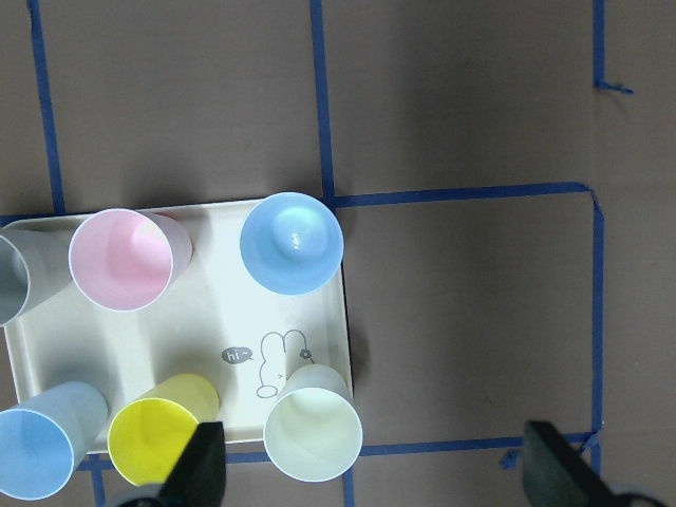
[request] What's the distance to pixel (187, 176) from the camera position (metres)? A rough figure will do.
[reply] 0.43 metres
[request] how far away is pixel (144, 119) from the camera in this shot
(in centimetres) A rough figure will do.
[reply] 42 centimetres
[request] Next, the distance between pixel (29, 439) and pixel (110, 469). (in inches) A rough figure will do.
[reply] 3 inches
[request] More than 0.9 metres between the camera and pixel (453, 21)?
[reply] no
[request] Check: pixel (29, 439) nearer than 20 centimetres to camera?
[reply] no
